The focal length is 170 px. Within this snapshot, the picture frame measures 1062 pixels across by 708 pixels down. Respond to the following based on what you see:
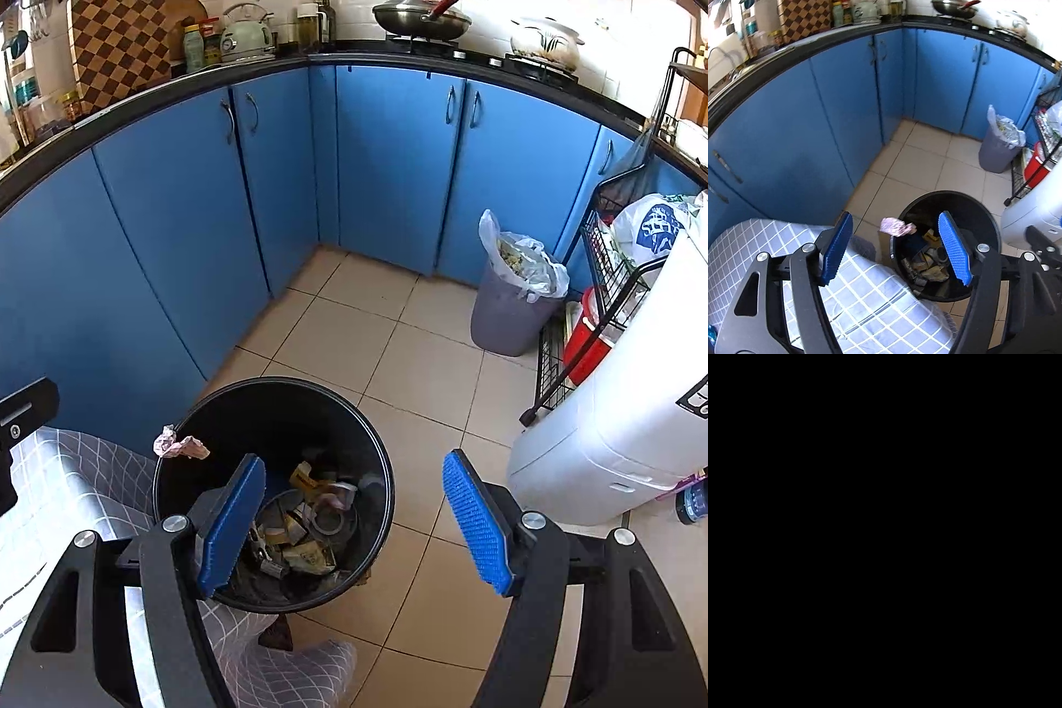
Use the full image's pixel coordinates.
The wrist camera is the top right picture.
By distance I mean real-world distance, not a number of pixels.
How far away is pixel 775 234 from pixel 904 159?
0.912 meters

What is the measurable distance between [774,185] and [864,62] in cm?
55.7

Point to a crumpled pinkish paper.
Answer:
[897,226]

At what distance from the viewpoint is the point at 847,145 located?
700 millimetres

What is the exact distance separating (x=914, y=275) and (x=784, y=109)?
1.839 ft

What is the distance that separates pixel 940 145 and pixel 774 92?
3.404 feet

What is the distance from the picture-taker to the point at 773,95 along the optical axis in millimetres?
301

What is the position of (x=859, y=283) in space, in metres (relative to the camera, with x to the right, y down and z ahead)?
(-0.034, 0.132, 0.177)

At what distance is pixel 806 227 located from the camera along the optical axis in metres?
0.226

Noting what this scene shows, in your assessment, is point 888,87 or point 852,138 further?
point 888,87

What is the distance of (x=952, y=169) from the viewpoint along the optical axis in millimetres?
989

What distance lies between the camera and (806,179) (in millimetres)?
525

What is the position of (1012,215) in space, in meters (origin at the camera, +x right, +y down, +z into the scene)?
(0.641, 0.200, 0.658)

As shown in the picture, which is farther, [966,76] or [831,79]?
[966,76]

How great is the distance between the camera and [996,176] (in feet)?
3.047

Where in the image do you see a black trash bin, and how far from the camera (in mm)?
(991, 218), 279 mm

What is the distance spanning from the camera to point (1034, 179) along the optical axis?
57.8 centimetres

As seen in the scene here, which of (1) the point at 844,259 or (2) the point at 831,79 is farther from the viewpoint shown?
(2) the point at 831,79

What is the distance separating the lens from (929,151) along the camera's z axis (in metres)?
1.079

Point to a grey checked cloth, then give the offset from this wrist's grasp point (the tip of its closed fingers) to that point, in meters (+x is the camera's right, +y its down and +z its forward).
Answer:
(760,245), offset (-0.216, 0.078, 0.073)
